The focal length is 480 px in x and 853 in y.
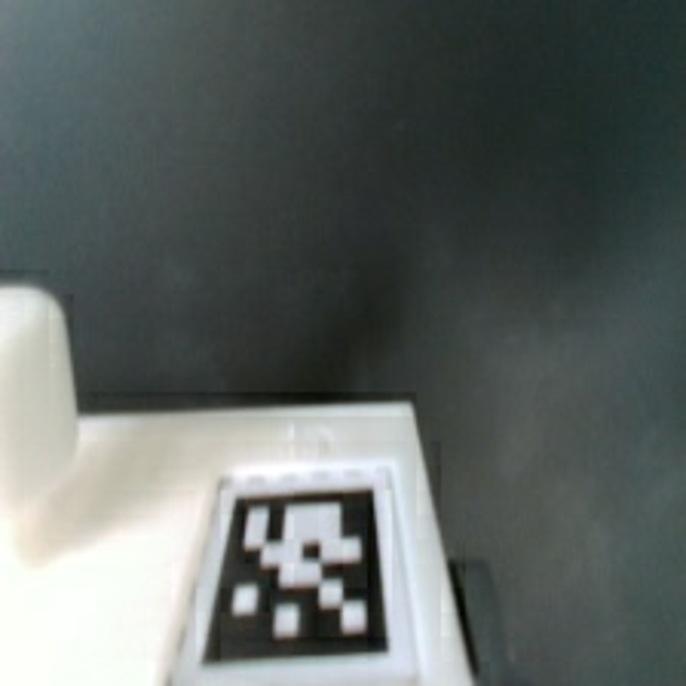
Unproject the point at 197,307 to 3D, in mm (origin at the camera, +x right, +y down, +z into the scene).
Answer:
(-35, -4, 113)

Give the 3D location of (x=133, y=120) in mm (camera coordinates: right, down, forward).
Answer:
(-47, -27, 106)

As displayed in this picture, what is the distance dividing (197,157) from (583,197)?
0.275 ft

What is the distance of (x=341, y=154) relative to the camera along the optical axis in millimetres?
105

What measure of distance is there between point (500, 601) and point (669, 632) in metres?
0.043

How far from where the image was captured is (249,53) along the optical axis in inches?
4.02

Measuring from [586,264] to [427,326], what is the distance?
0.116 feet

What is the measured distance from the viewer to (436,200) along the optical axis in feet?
0.347

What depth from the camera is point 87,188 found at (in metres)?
0.109

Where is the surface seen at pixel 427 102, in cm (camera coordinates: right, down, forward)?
(1.7, -2.8, 10.2)

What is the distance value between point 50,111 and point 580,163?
0.115m

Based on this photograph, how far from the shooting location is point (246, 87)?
103mm

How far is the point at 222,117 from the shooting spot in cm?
10.5

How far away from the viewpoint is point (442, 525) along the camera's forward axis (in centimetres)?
12.0

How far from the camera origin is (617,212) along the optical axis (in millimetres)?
105

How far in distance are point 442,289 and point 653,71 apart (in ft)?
0.161

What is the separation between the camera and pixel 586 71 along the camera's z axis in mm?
100

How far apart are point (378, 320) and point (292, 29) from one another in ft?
0.131
